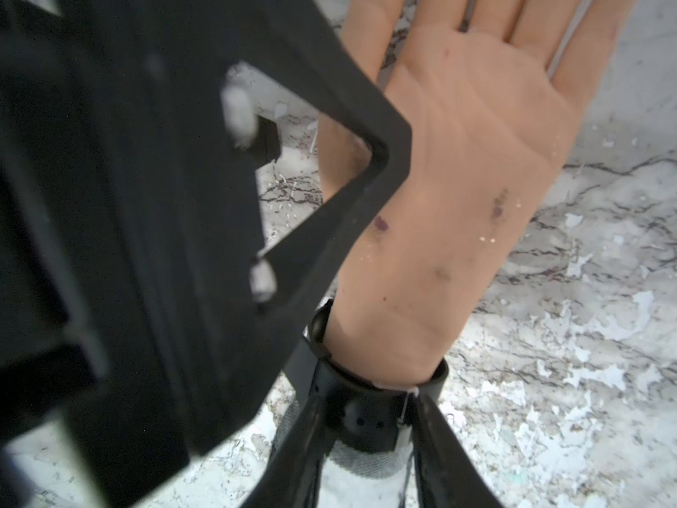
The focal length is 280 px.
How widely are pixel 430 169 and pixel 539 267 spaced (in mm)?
75

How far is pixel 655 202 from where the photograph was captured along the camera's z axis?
0.358ft

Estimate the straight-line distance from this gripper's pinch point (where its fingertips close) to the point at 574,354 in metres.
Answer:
0.109

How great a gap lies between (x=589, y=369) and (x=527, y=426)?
0.130ft

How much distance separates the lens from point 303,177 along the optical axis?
140mm

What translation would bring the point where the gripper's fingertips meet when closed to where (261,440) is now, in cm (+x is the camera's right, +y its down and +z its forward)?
(-5.3, 5.2, 7.7)

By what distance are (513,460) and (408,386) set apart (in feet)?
0.307

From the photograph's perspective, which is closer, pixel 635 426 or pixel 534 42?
pixel 534 42

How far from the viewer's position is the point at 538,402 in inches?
5.26

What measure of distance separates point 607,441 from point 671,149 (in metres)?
0.129

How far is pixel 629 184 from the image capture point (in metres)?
0.110

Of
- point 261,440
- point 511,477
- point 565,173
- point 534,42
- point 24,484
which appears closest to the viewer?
point 534,42

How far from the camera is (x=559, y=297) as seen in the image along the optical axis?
0.406ft

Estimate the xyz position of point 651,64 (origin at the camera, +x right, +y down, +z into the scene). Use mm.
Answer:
(124, -70, 102)

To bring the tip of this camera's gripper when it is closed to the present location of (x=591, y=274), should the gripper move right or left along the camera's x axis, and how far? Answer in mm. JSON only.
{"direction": "right", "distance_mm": 106}

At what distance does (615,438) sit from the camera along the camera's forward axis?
12.9cm

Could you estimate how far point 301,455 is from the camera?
7.1 cm

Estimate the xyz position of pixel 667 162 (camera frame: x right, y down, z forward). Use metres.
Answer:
(0.136, -0.035, 0.106)

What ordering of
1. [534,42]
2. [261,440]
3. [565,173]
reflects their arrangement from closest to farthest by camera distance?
1. [534,42]
2. [565,173]
3. [261,440]

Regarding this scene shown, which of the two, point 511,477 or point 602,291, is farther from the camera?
point 511,477

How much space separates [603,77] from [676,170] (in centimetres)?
4.7

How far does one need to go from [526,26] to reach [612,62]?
4.5 centimetres

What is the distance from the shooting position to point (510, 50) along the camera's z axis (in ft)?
0.309

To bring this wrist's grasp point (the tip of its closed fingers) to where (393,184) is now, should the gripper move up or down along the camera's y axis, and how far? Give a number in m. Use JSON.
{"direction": "up", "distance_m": 0.069}

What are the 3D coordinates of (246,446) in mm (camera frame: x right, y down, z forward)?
(-54, 107, 176)

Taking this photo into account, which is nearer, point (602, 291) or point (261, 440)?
point (602, 291)

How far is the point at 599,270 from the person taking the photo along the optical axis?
0.118m
